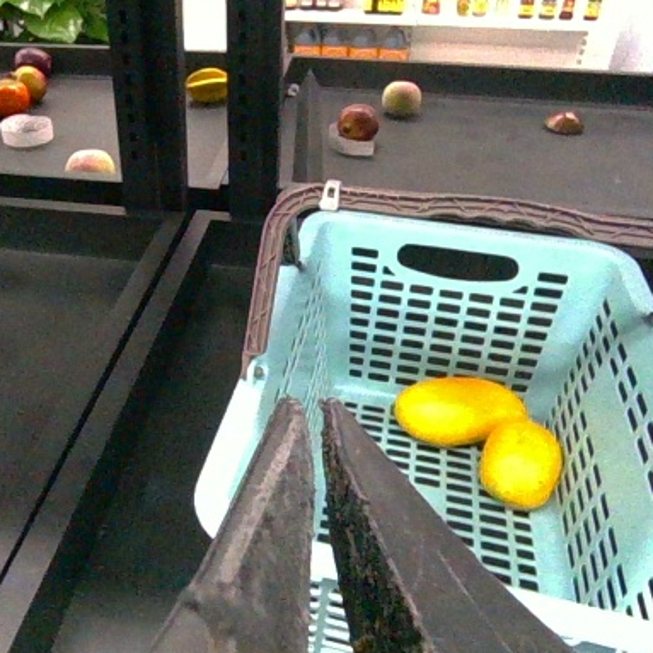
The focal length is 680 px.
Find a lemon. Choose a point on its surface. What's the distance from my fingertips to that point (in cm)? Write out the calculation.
Where the fingertips would meet: at (299, 418), depth ≈ 10.2 cm
Lemon: at (522, 452), depth ≈ 55.9 cm
Forward = object depth - fingertip depth = 55.9 - 10.2 = 45.7 cm
Right of the fingertips ≈ 22.5 cm
Down from the fingertips ≈ 12.6 cm
Straight-line distance = √(forward² + right² + down²) = √(45.7² + 22.5² + 12.6²) = 52.5 cm
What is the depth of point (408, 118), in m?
1.448
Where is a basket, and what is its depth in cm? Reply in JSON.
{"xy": [647, 534], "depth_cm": 42.0}
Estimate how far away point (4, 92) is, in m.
1.428
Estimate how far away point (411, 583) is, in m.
0.064
